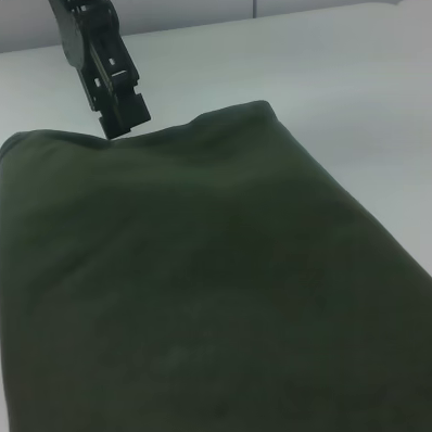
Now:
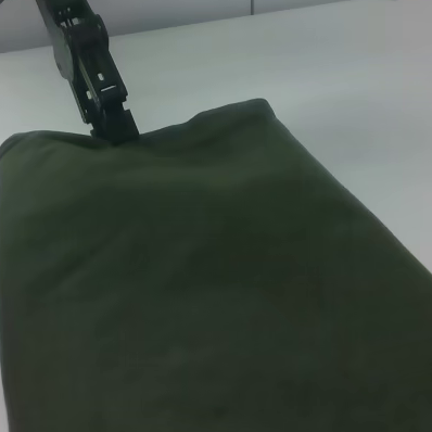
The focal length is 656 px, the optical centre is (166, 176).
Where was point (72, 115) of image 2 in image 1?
[75, 114]
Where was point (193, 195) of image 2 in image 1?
[195, 196]
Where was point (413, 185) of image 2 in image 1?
[413, 188]
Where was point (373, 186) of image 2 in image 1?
[374, 189]
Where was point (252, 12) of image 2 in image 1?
[254, 15]
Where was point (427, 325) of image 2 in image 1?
[426, 327]
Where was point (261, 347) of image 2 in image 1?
[261, 348]
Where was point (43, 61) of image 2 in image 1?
[46, 61]
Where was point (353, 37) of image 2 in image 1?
[355, 40]
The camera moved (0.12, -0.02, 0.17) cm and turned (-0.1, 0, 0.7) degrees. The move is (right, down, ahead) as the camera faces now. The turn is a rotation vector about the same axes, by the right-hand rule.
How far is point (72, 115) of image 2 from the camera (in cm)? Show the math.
Match in image 1: (75, 114)
Lens distortion: small
Corrected for the turn = (75, 114) rotated by (0.1, 0, -0.7) degrees = (74, 114)
Parallax in x = 74 - 72 = 2 px, too small to triangulate
Estimated depth: about 54.9 cm
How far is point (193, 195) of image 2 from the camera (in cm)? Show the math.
Match in image 1: (195, 196)
Lens distortion: small
Corrected for the turn = (195, 196) rotated by (0.1, 0, -0.7) degrees = (195, 194)
Parallax in x = 195 - 193 = 2 px, too small to triangulate
Estimated depth: about 40.6 cm
